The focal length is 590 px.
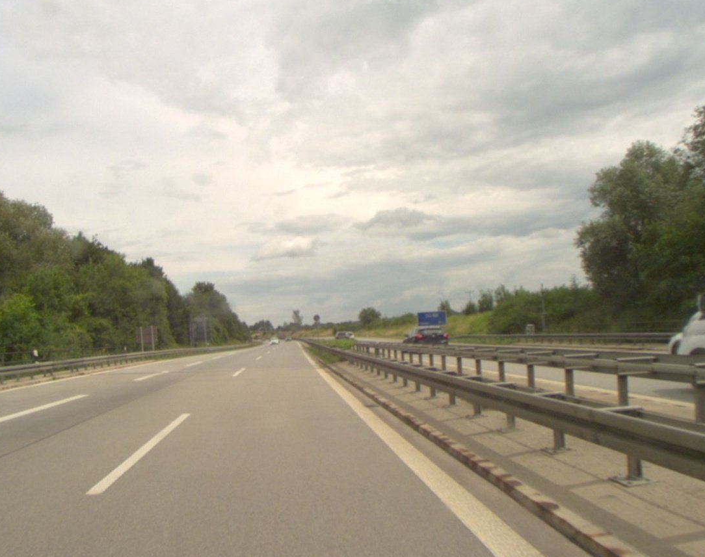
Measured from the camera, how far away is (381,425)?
10.6 m

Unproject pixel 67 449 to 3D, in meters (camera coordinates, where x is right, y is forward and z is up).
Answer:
(-4.42, 8.36, -2.62)

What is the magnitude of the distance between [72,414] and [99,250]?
49215 mm

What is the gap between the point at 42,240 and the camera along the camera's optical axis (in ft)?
174

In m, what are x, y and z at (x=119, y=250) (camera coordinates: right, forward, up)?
(-22.94, 55.31, 2.55)

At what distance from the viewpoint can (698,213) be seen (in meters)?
33.4

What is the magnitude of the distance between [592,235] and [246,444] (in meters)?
40.0

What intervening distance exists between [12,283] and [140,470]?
160ft

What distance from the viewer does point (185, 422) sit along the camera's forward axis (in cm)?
1101

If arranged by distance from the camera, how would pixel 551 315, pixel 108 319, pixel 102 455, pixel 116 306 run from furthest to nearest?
pixel 551 315 → pixel 116 306 → pixel 108 319 → pixel 102 455

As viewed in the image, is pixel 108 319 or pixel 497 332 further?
pixel 497 332

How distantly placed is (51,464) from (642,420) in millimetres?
7688

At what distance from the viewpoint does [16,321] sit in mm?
38592

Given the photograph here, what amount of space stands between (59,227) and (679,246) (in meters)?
50.8

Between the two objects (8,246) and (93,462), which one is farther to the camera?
(8,246)

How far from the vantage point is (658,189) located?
146 ft

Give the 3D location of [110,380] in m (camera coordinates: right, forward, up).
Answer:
(-9.79, 22.22, -4.09)

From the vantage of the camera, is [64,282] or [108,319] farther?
[108,319]

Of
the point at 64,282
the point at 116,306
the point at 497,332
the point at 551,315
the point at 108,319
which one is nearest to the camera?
the point at 64,282

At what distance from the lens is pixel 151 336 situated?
47.5m

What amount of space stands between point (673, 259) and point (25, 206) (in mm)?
58852

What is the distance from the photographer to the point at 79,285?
46.9m

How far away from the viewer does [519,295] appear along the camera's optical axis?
65032 mm
